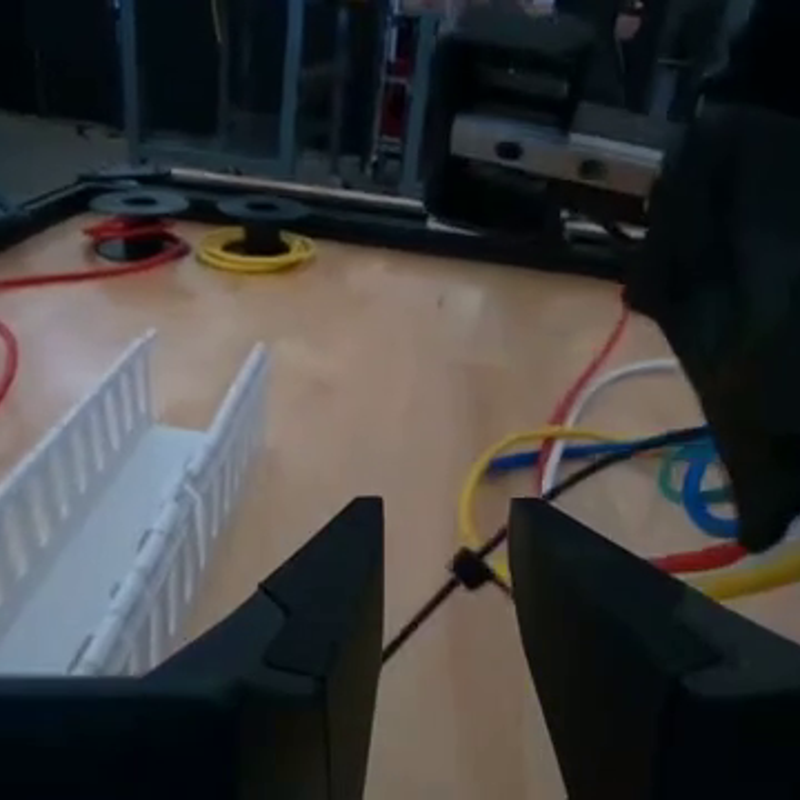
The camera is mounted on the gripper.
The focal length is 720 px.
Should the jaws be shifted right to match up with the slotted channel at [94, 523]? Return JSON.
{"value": false}
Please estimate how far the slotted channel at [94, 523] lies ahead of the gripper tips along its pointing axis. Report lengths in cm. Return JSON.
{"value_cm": 12.6}
